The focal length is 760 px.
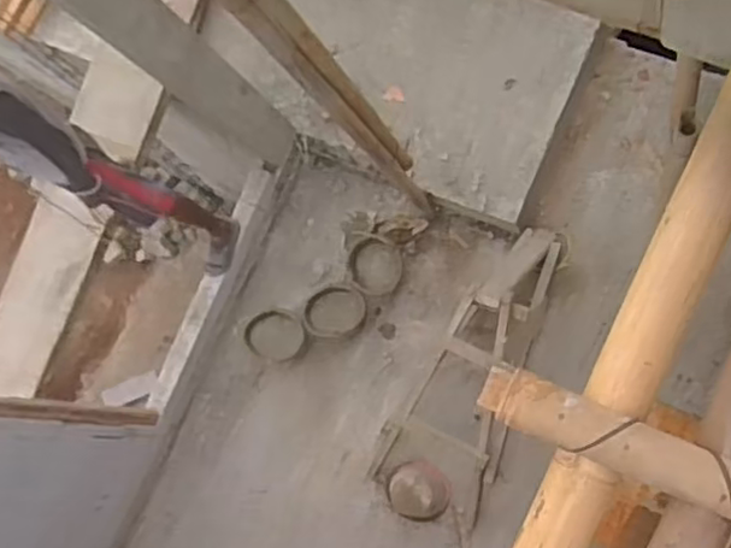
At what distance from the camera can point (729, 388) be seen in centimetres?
77.6

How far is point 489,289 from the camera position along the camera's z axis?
2.944 metres

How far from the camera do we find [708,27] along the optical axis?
1.203 meters

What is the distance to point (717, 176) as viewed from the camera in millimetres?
825

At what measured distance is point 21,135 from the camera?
2757mm

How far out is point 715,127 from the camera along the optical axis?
84.8 cm

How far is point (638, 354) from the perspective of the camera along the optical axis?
2.687 feet

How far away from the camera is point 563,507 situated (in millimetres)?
813
